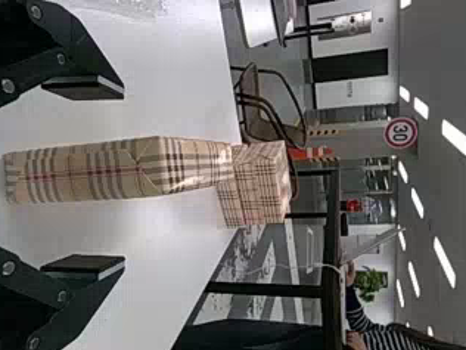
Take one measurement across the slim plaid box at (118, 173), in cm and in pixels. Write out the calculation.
Physical size ≈ 3.0 cm
Opposite edges: (116, 142), (121, 198)
Apparent size = √((121 - 116)² + (198 - 142)²) = 56 px
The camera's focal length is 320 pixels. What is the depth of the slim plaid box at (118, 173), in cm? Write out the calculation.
Depth = focal length × physical size / apparent size = 320 × 3.0 / 56 = 17.1 cm
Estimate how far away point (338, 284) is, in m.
1.043
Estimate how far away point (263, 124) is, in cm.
209.6
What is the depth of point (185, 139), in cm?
18.8
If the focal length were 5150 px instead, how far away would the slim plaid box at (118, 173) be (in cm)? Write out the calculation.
Depth = focal length × physical size / apparent size = 5150 × 3.0 / 56 = 275.9 cm
